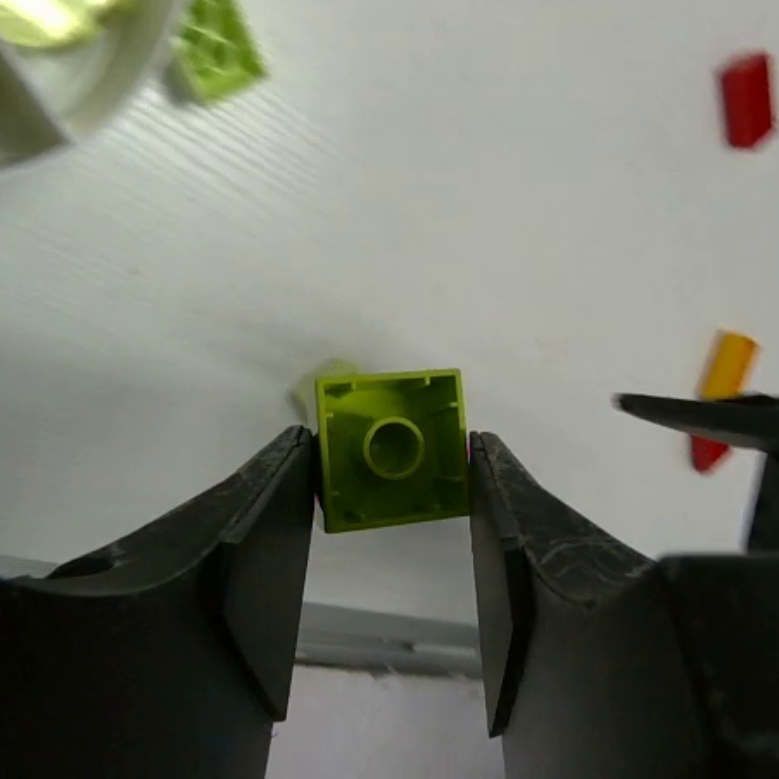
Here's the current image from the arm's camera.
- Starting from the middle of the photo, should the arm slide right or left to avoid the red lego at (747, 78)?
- Left.
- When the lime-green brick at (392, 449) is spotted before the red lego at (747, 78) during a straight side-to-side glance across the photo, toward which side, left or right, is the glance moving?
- Right.
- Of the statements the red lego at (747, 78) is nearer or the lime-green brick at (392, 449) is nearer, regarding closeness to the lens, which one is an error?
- The red lego is nearer.
